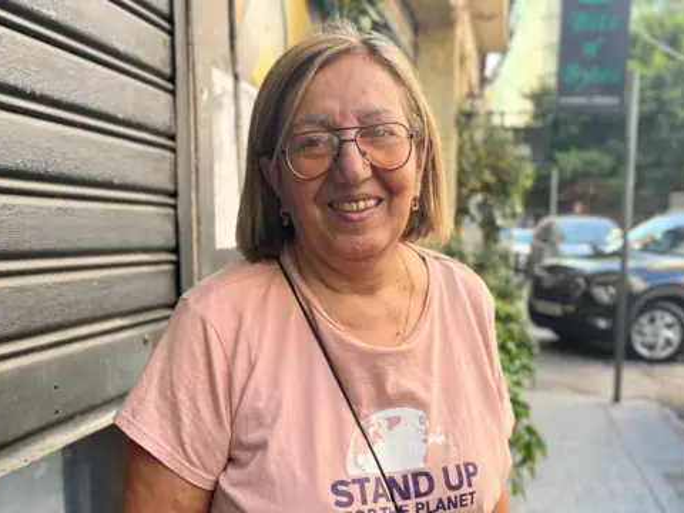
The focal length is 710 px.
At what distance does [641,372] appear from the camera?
7.72 metres

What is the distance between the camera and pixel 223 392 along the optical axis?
128 cm

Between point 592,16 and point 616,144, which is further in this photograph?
point 616,144

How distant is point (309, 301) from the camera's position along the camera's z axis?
1.42 m

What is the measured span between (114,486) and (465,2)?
6.78 meters

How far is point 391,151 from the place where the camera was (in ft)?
4.65

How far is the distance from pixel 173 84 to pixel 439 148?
1.18 m

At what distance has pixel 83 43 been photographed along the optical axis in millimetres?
1934

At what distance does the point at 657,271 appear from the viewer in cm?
805

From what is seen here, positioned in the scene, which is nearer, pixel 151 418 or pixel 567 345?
pixel 151 418

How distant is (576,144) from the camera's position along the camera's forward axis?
2897 centimetres

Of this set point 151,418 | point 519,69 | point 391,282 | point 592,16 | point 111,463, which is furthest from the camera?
point 519,69

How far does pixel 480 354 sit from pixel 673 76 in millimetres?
27559

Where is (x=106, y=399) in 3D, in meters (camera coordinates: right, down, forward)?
(-0.69, 0.42, 2.11)

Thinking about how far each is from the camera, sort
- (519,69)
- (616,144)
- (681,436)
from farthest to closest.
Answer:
(519,69), (616,144), (681,436)

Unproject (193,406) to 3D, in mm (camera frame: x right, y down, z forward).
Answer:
(-262, 265, 1262)

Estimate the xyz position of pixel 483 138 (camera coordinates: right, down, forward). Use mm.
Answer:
(1624, -1346, 8037)

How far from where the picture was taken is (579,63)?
7033 mm

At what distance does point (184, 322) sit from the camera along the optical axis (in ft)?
4.32

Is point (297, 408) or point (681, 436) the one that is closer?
point (297, 408)

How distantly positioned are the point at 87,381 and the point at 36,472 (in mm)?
364

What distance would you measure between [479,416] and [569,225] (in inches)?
467

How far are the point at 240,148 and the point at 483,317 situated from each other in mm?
1719
